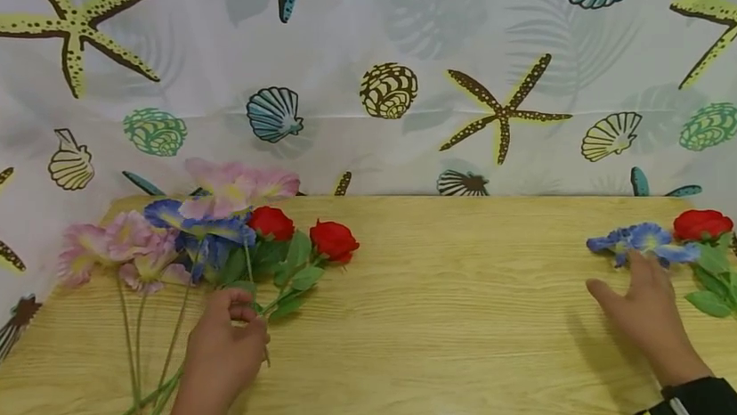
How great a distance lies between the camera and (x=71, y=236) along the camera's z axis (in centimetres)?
64.8

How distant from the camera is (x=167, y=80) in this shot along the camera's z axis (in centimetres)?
61.2

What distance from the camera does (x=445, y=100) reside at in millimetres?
631

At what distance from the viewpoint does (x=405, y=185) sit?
2.520 feet

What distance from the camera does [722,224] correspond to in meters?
0.639

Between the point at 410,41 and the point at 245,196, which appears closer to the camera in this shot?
the point at 245,196

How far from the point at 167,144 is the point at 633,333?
26.27 inches

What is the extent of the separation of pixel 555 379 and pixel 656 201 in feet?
1.455

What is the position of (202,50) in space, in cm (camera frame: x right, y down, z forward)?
(-21.6, -22.8, 57.9)

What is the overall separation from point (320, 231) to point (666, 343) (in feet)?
1.419

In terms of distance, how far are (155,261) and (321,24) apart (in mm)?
409

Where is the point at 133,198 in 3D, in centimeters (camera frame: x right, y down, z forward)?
(-39.5, -1.9, 78.0)

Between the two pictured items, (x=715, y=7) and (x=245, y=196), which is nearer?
(x=245, y=196)

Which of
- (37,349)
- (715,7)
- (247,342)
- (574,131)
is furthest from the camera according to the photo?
(574,131)

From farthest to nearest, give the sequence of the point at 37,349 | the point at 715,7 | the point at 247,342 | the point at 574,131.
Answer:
the point at 574,131, the point at 37,349, the point at 715,7, the point at 247,342

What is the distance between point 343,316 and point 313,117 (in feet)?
1.022

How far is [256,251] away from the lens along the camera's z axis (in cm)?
66.9

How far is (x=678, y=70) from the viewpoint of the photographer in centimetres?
58.6

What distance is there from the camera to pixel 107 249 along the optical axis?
63.6 centimetres

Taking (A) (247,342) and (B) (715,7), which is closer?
(A) (247,342)

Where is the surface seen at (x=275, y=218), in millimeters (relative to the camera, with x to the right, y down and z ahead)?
(-137, 17, 671)

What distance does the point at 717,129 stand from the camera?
2.160 feet

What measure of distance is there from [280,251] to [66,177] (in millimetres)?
316
